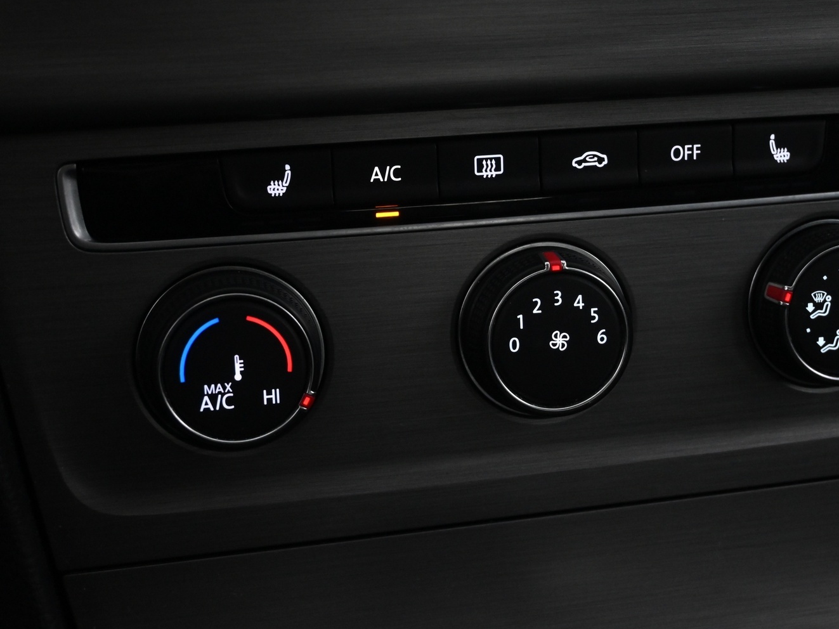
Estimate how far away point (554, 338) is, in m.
0.319
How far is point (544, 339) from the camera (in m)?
0.319
